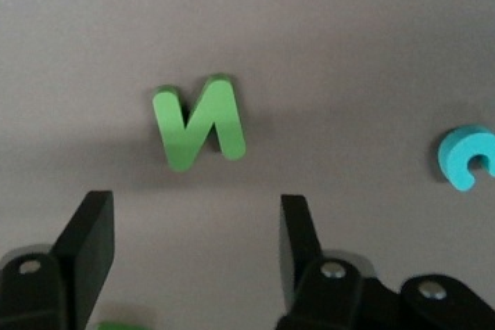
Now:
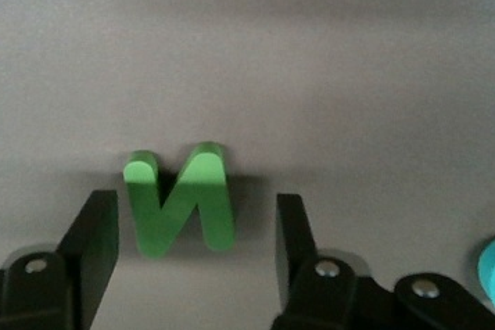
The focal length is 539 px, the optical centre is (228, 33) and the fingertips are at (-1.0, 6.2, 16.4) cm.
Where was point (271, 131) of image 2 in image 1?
[269, 60]
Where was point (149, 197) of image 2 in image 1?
[174, 120]
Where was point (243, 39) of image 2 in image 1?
out of view
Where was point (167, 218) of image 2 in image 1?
[190, 136]
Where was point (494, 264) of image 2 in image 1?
[449, 150]
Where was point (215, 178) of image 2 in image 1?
[227, 101]
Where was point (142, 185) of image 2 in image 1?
[168, 110]
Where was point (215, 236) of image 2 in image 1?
[230, 147]
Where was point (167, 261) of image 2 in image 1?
[191, 172]
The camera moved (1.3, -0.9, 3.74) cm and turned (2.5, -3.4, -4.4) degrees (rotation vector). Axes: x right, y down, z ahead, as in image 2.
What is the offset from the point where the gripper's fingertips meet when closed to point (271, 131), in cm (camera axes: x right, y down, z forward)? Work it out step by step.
Same point in image 1: (269, 60)
Lens distortion: small
Without the rotation = (269, 60) rotated by (-2.5, 3.4, 4.4) degrees = (298, 88)
Shift in y = 88 - 131 = -43 px
Pixels from centre = 88 - 33 = 55 px
Depth = (focal length * move down - pixels from centre * move ahead) / shift = (539 * (-0.9) - 55 * 3.74) / (-43) = (-485.1 - 205.7) / (-43) = -690.8 / (-43) = 16.1 cm
Right of the camera = (x - centre x) * depth / focal length = (271 - 228) * 16.1 / 539 = 1.3 cm
Down from the camera = (y - centre y) * depth / focal length = (131 - 33) * 16.1 / 539 = 2.9 cm
From the fingertips = (right, down, depth) - fingertips = (1.3, 2.9, 16.1) - (-1.0, 6.2, 16.4) = (2.3, -3.3, -0.3) cm
Between the fingers? no
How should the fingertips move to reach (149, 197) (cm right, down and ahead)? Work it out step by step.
Same point in image 1: (174, 120)
Lens distortion: small
Without the rotation = (174, 120) rotated by (-2.5, 3.4, 4.4) degrees = (198, 141)
Shift in y = 141 - 197 = -56 px
Pixels from centre = 141 - 33 = 108 px
Depth = (focal length * move down - pixels from centre * move ahead) / shift = (539 * (-0.9) - 108 * 3.74) / (-56) = (-485.1 - 403.92) / (-56) = -889.02 / (-56) = 15.9 cm
Right of the camera = (x - centre x) * depth / focal length = (149 - 228) * 15.9 / 539 = -2.3 cm
Down from the camera = (y - centre y) * depth / focal length = (197 - 33) * 15.9 / 539 = 4.8 cm
From the fingertips = (right, down, depth) - fingertips = (-2.3, 4.8, 15.9) - (-1.0, 6.2, 16.4) = (-1.3, -1.4, -0.5) cm
Between the fingers? maybe
